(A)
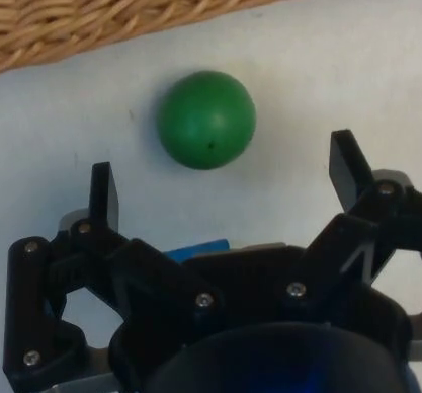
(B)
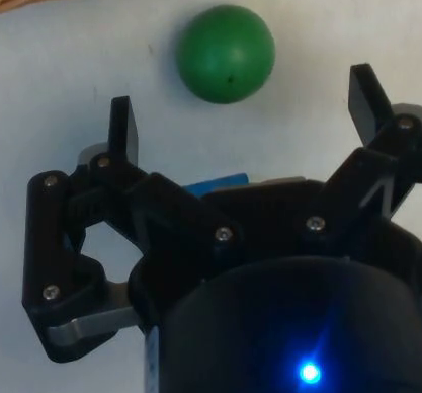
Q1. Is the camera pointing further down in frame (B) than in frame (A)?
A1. Yes.

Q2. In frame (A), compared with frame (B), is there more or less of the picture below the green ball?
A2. Less.

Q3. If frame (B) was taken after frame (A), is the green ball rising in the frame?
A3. Yes.

